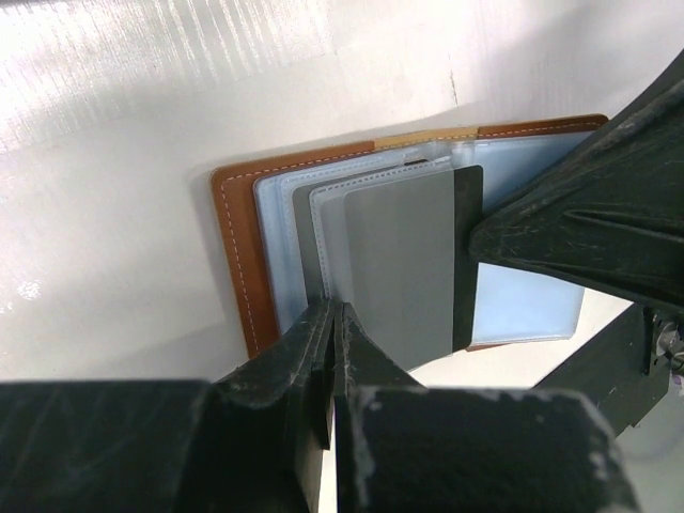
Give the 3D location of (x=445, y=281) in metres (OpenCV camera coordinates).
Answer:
(0.040, 0.009, 0.170)

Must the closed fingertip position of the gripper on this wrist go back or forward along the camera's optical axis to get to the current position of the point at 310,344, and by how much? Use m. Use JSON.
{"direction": "back", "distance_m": 0.051}

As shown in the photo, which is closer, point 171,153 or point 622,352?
point 171,153

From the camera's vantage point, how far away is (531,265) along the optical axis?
150 millimetres

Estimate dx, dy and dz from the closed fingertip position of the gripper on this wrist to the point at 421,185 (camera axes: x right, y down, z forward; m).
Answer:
(0.032, -0.043, 0.002)

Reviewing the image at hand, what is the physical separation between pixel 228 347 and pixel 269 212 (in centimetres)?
5.2

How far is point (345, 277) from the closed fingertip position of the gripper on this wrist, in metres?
0.011

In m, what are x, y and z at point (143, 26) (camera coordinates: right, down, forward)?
(-0.054, -0.063, 0.110)

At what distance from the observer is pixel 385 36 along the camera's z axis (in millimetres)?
146

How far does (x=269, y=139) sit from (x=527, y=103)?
0.408ft

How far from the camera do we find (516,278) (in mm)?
178

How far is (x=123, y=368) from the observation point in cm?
13.3

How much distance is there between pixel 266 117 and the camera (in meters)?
0.133

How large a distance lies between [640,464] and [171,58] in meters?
0.508

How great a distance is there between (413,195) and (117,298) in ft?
0.339

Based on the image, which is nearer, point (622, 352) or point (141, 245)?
point (141, 245)

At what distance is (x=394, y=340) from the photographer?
173 millimetres

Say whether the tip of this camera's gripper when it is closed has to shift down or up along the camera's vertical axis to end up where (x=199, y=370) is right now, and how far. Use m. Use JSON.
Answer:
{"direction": "down", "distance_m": 0.022}

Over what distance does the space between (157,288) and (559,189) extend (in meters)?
0.133

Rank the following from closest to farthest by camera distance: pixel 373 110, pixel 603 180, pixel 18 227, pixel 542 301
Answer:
pixel 18 227, pixel 603 180, pixel 373 110, pixel 542 301

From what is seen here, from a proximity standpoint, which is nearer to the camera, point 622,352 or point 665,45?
point 665,45

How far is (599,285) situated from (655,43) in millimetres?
174

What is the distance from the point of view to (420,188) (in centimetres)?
15.2

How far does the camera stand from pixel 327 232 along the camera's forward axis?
5.64 inches

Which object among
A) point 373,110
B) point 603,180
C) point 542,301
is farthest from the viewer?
point 542,301

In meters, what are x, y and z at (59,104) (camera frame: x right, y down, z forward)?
(-0.074, -0.040, 0.106)

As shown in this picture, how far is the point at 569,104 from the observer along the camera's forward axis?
0.204m
